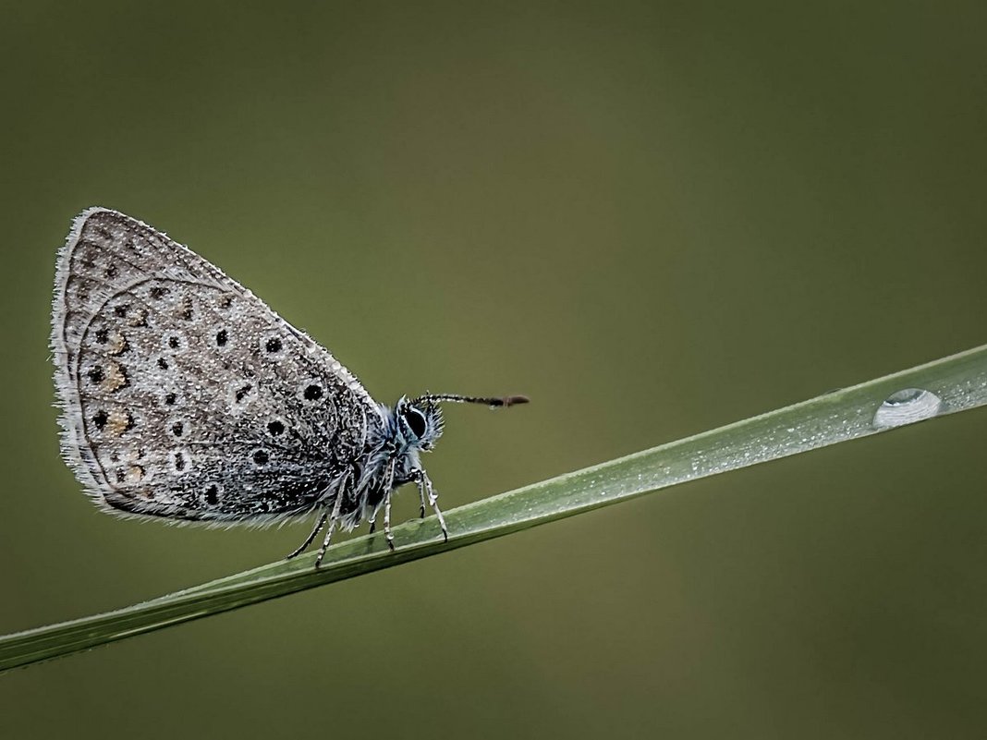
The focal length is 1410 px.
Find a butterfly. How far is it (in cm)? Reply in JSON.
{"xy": [217, 396], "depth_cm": 6.7}
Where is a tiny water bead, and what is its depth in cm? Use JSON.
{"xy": [907, 407], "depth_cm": 5.5}
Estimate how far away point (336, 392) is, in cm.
6.8
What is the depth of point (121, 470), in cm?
6.5
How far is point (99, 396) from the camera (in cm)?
6.5
